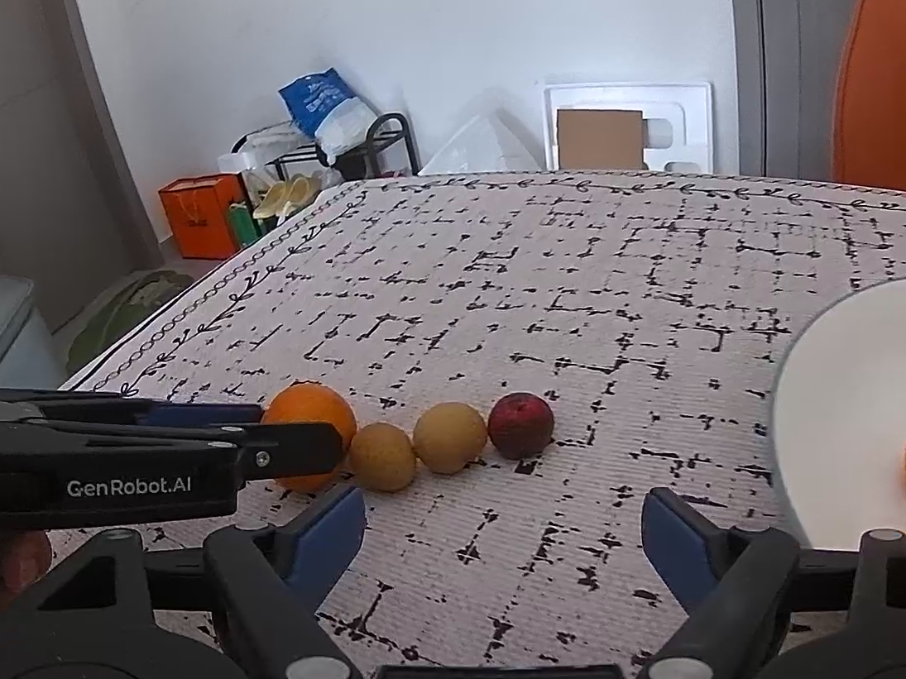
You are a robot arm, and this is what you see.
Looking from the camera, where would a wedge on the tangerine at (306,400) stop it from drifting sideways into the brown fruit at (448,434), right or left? Right.
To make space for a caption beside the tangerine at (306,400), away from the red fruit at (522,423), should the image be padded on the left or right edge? Left.
